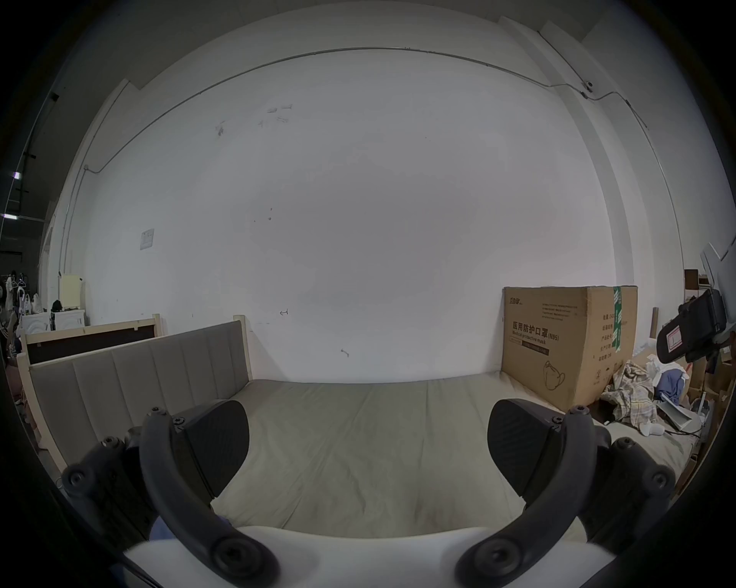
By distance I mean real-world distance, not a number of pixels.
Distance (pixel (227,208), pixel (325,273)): 31.9 inches
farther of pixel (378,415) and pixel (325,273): Pixel (325,273)
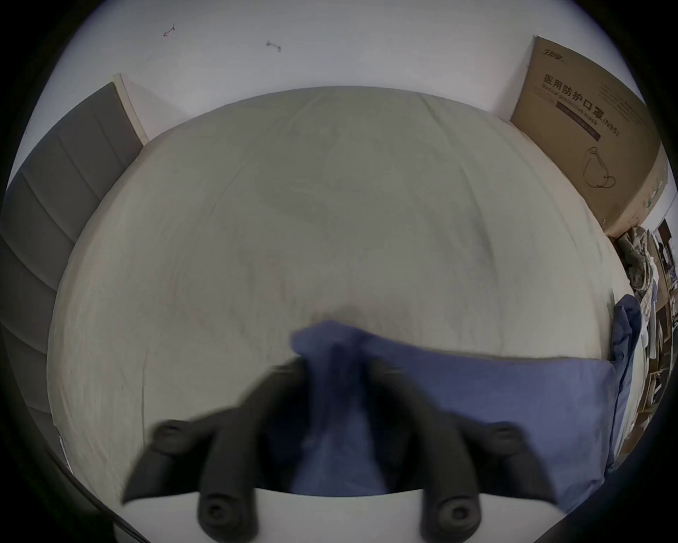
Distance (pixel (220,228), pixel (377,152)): 7.9 inches
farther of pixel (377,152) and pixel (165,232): Pixel (377,152)
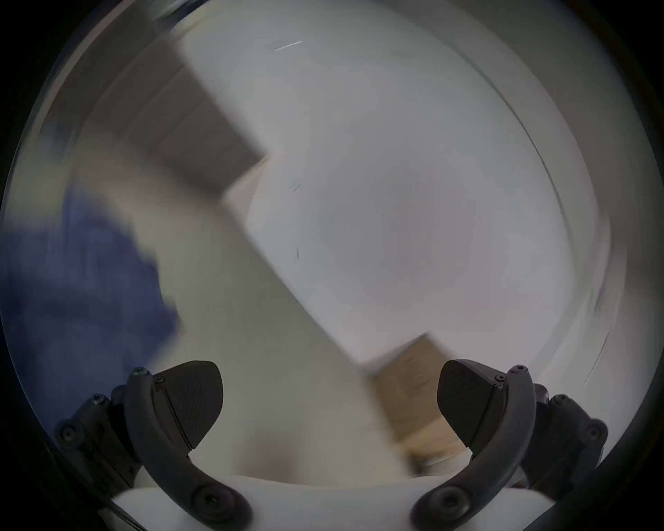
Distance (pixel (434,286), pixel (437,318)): 9.0 inches
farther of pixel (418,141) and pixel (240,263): Pixel (418,141)
